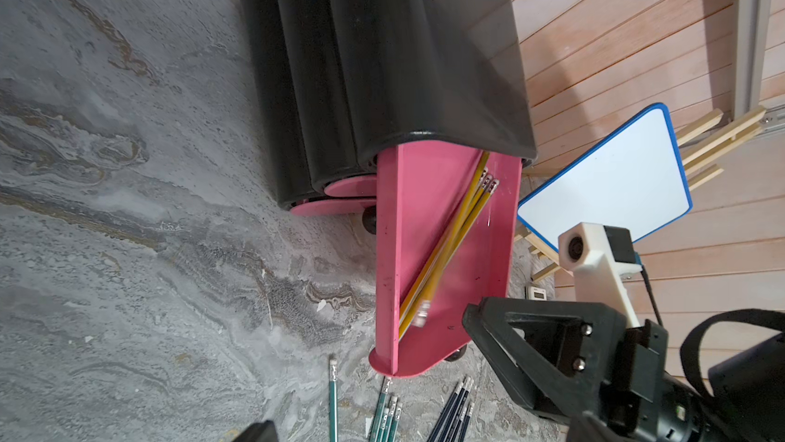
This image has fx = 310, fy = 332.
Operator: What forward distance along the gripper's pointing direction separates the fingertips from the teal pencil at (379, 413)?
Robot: About 6.5 in along the axis.
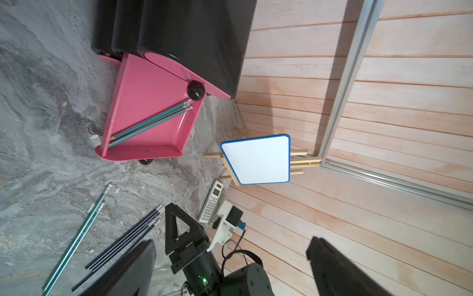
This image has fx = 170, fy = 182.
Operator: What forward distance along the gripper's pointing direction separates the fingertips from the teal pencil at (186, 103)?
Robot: About 12.3 in along the axis.
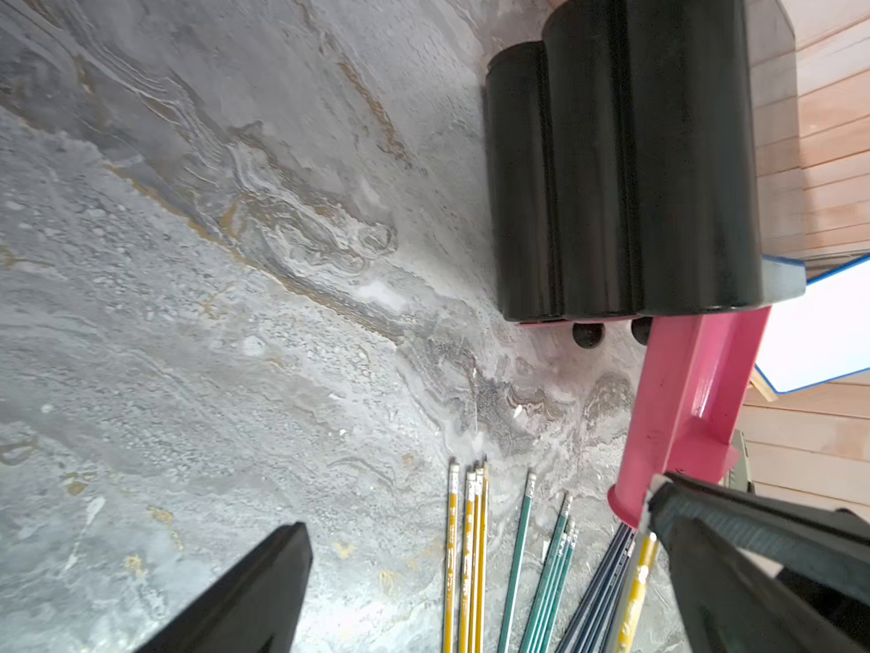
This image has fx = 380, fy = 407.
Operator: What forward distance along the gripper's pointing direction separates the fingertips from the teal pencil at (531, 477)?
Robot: About 7.3 in along the axis.
